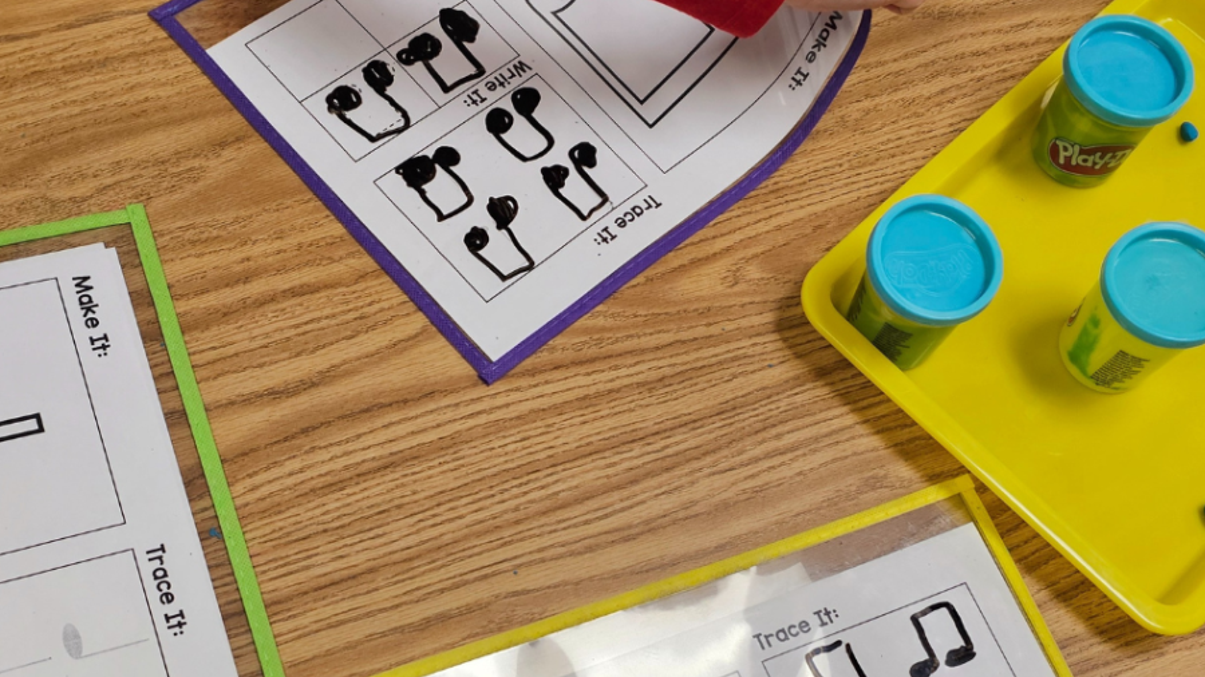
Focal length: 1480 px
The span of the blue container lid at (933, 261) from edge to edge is 62mm.
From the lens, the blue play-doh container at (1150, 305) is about 669mm away.
